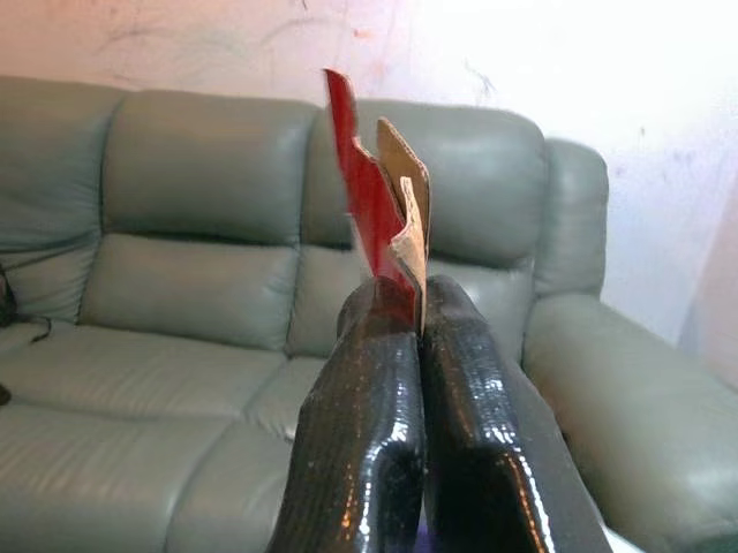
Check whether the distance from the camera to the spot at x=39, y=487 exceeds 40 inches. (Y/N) N
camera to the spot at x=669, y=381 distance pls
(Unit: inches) approximately 31.2 inches
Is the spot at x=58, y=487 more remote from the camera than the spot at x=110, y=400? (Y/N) N
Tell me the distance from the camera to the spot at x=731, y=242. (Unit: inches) approximately 45.7 inches
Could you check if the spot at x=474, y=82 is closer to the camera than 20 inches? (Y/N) N
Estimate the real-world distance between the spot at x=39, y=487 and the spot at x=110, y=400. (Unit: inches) approximately 8.6 inches
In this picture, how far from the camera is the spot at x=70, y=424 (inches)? approximately 31.2 inches
